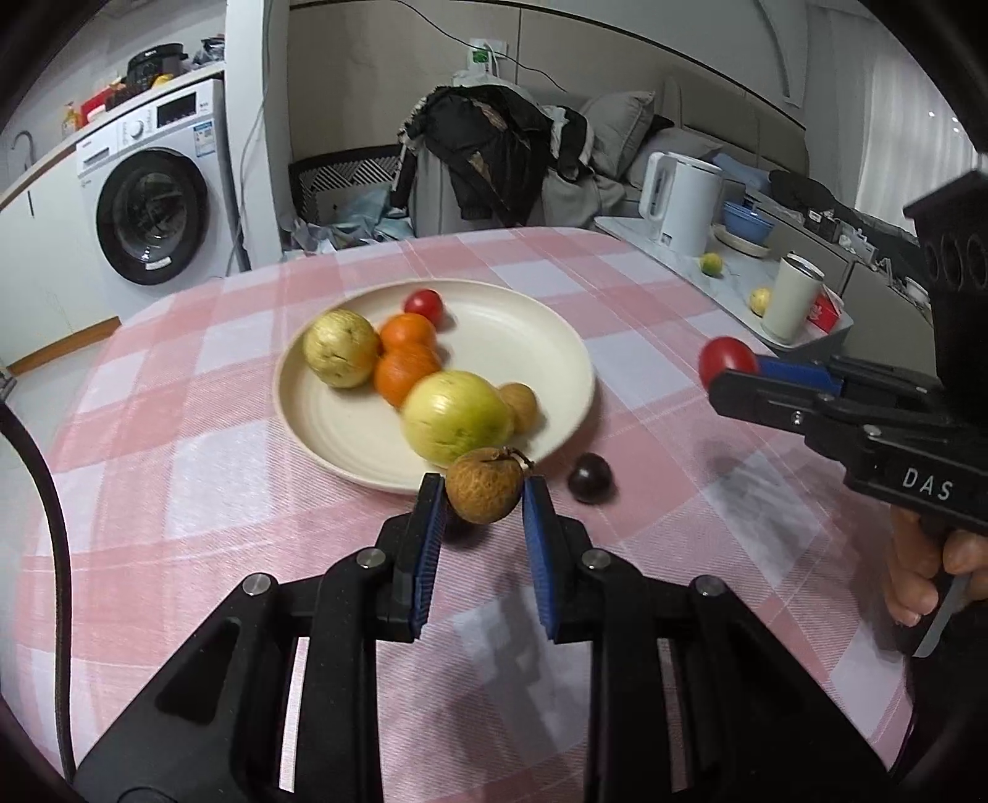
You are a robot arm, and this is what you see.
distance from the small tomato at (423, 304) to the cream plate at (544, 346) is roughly 3.6 in
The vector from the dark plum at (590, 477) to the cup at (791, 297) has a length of 20.4 in.
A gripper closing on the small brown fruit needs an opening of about 0.9 in.
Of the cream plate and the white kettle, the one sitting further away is the white kettle.
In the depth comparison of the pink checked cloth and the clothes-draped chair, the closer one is the pink checked cloth.
